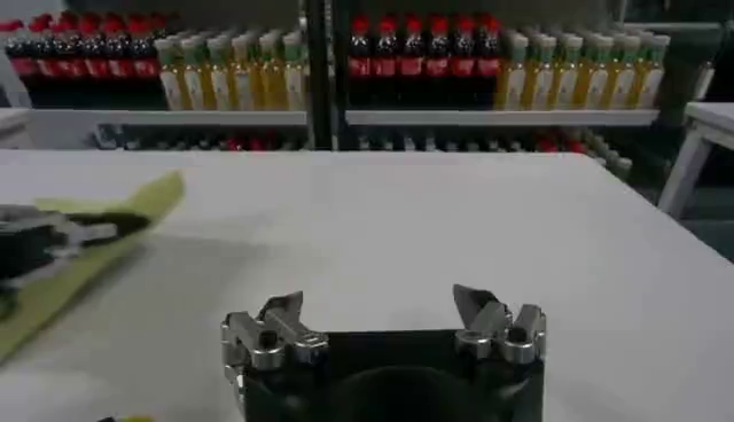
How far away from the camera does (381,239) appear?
41.0 cm

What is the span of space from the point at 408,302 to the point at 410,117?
0.845 meters

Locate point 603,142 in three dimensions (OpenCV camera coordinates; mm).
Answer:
(768, -250, 1246)

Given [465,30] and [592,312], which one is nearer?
[592,312]

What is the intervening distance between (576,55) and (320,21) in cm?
68.3

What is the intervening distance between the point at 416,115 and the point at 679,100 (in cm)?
69.3

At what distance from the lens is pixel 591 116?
1056mm

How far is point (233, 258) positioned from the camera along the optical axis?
378mm

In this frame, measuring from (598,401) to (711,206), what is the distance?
2334 millimetres

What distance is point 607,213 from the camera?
1.502ft

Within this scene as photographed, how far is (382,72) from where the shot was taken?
1062 millimetres

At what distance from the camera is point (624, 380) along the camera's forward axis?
0.257m

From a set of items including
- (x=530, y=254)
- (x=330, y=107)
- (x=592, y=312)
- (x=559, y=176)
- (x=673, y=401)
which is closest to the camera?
(x=673, y=401)

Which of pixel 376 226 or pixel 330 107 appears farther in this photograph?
pixel 330 107

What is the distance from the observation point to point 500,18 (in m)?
1.252

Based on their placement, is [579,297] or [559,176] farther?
[559,176]

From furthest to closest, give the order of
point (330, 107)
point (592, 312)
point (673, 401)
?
1. point (330, 107)
2. point (592, 312)
3. point (673, 401)

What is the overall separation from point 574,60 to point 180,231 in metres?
1.063

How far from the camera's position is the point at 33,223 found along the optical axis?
254 millimetres

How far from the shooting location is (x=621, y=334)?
29.3cm

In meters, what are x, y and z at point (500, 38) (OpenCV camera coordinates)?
(0.360, -0.502, 1.054)

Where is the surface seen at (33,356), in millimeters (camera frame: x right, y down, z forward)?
(-247, 100, 275)

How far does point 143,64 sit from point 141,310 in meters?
1.024
